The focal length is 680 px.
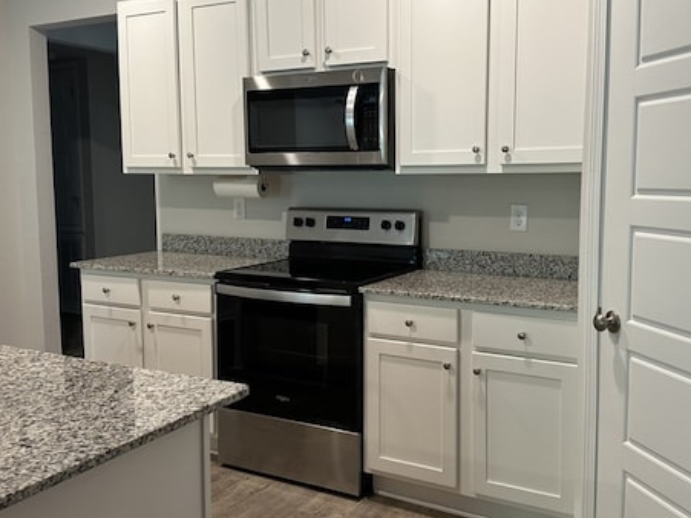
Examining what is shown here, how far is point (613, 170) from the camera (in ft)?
6.20

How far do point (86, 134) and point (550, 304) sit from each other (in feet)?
15.7

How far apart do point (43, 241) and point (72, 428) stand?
358cm

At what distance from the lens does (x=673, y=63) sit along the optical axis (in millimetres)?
1648

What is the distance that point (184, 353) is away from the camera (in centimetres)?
326

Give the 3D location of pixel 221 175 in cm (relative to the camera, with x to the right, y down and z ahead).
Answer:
(-65, -44, 364)

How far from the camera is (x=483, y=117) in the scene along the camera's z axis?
2599 mm

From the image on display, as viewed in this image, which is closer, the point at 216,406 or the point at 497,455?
the point at 216,406

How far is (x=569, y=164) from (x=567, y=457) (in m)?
1.05

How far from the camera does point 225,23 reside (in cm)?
316

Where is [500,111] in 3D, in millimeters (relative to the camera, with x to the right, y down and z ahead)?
(589, -563, 2558)

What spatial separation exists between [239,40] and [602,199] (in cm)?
191

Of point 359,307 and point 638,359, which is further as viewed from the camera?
point 359,307

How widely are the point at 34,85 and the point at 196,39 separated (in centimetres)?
167

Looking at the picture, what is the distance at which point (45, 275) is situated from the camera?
4517 millimetres

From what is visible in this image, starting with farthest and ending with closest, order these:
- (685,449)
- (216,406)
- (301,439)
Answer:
(301,439)
(685,449)
(216,406)

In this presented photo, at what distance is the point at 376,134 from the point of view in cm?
279

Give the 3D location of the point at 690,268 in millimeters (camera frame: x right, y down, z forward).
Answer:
(845, 25, 1636)

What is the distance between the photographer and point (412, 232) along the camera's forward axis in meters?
3.07

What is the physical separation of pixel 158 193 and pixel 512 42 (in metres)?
2.31

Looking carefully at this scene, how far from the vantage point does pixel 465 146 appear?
104 inches

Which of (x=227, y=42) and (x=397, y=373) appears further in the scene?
(x=227, y=42)

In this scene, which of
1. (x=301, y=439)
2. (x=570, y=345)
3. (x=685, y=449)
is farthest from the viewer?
(x=301, y=439)
